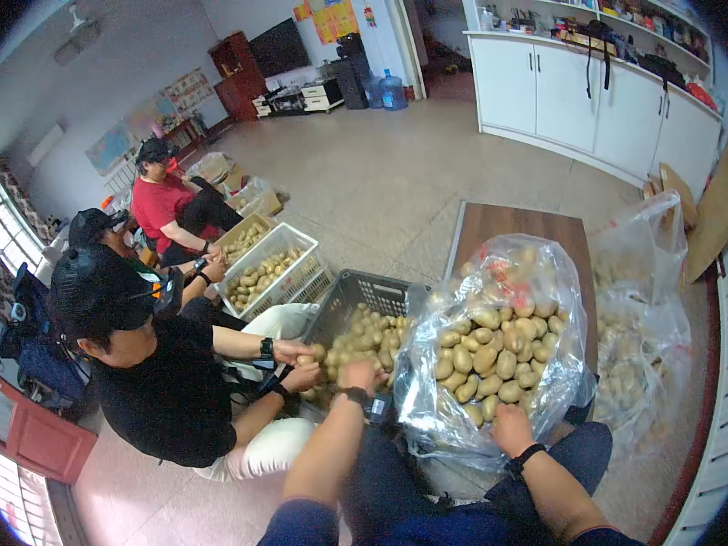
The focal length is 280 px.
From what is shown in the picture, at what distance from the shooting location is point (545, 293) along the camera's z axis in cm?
62.6

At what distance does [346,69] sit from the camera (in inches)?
113.17

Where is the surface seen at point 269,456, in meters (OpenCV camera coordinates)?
(-0.208, 0.407, 0.500)

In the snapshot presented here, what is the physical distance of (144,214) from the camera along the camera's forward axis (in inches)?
45.11

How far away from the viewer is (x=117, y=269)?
340 millimetres

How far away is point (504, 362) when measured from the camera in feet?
1.938

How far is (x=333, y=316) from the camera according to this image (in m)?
1.022

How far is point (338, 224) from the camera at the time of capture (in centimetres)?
158.6

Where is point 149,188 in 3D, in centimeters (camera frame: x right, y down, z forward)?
(-116.4, -47.0, 114.1)

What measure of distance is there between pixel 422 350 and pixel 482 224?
583 millimetres

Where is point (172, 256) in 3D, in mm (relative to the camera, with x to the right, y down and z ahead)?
(-1104, -98, 1340)

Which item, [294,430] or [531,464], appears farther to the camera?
[294,430]

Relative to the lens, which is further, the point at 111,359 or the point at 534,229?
the point at 534,229

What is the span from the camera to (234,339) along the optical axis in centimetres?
71.7

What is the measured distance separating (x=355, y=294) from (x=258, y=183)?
1.307 metres

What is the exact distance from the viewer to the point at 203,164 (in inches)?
81.86

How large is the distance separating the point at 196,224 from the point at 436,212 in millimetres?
1363

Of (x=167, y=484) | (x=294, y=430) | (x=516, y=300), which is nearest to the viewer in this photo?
(x=294, y=430)

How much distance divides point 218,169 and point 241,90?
323.2cm

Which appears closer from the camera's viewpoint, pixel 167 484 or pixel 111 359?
pixel 111 359

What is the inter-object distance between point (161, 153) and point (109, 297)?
15.056 feet

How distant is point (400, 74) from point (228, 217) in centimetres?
252.6

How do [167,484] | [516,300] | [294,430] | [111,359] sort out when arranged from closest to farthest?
[111,359], [294,430], [516,300], [167,484]
